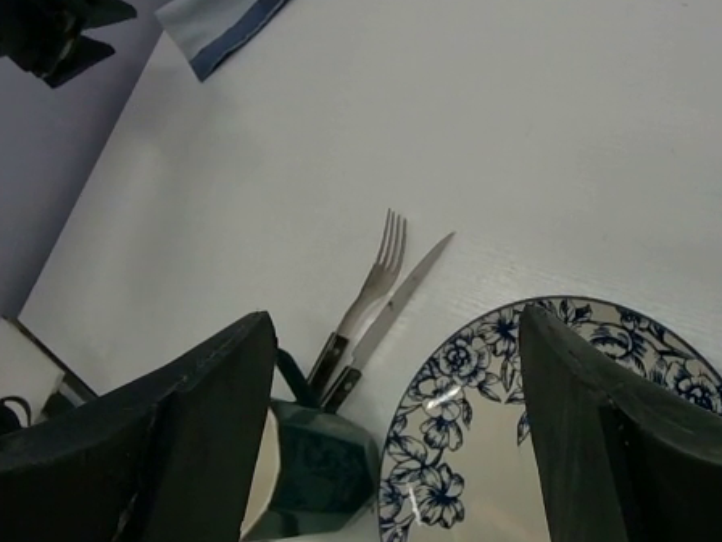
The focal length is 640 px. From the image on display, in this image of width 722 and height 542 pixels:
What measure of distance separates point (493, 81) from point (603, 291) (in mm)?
183

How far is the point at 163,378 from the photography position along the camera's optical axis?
0.343 ft

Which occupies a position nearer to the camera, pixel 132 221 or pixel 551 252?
pixel 551 252

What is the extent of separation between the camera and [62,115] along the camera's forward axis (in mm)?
794

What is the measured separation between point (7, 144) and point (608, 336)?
71.4cm

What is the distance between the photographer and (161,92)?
765 mm

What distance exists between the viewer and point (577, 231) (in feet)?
1.262

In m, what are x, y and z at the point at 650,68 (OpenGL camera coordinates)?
(0.183, 0.128, -0.382)

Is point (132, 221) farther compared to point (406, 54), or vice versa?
point (132, 221)

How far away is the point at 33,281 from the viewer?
0.834 meters

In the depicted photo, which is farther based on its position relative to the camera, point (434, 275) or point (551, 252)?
point (434, 275)

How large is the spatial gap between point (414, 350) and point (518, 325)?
0.086m

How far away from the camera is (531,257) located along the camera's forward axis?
0.401 meters

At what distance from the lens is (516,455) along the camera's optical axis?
0.364 m

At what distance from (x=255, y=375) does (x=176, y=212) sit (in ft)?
1.849

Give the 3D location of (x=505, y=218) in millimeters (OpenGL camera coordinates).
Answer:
(97, 35, -419)

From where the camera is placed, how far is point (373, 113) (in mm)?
528

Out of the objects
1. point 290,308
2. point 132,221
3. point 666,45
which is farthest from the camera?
point 132,221

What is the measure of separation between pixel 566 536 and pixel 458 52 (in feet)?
1.447

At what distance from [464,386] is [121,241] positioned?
46.5 centimetres

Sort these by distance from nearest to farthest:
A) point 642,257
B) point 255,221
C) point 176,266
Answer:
1. point 642,257
2. point 255,221
3. point 176,266

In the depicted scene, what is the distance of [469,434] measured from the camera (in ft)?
1.265

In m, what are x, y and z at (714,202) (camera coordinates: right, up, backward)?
(0.198, 0.038, -0.337)
